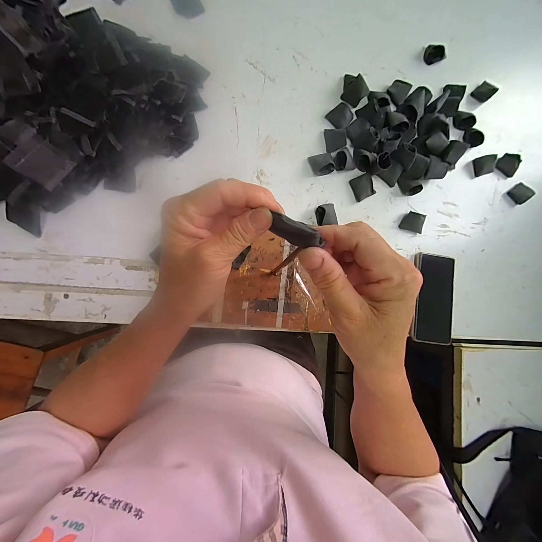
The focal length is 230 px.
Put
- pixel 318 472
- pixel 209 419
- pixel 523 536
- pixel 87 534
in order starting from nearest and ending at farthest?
1. pixel 87 534
2. pixel 318 472
3. pixel 209 419
4. pixel 523 536

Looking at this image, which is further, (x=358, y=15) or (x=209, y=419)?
(x=358, y=15)

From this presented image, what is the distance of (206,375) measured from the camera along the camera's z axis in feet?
1.080

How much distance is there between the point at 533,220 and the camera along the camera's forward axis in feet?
1.517

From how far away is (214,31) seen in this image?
41.6cm

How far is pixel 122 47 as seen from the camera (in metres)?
0.315

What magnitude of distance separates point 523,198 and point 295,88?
0.501m

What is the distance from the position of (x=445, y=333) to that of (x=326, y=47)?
585 mm

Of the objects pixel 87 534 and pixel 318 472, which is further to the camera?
pixel 318 472

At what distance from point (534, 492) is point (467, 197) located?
0.539m

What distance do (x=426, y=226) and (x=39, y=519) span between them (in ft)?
1.858

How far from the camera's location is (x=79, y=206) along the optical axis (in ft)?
1.185

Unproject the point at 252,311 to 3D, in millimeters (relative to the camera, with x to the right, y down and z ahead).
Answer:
(-30, 66, 377)

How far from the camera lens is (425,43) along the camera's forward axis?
18.82 inches

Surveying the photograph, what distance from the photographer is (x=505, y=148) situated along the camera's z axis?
483mm

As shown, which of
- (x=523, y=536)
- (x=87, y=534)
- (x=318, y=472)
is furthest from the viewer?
(x=523, y=536)

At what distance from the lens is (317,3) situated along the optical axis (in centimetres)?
44.8

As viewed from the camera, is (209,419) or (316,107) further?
(316,107)

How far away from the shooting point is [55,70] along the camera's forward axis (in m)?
0.314

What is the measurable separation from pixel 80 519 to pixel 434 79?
0.757 meters

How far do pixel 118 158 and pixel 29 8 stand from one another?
0.903 feet

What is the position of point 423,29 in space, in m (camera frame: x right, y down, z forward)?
(0.319, -0.506, 0.485)

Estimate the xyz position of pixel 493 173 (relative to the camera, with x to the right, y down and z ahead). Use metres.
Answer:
(0.458, -0.201, 0.477)
